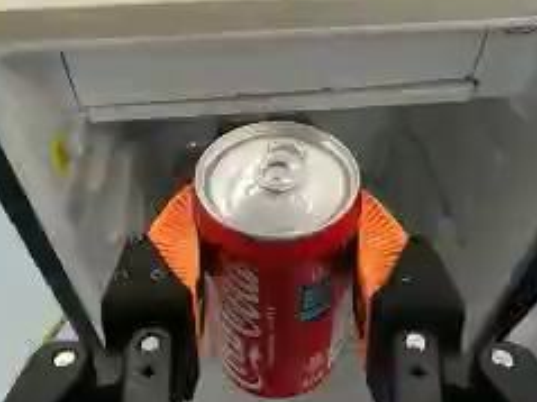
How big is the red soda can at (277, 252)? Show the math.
Physical size ≈ 9.2 cm
Endpoints: (277, 122), (277, 396)
Size in the image = 396 - 122 = 274 px
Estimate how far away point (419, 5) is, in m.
0.299
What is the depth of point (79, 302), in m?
0.483
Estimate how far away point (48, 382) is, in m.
0.118
